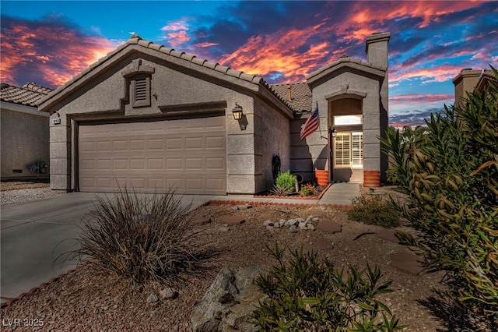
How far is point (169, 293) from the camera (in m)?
2.707
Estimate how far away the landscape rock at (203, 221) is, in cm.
548.4
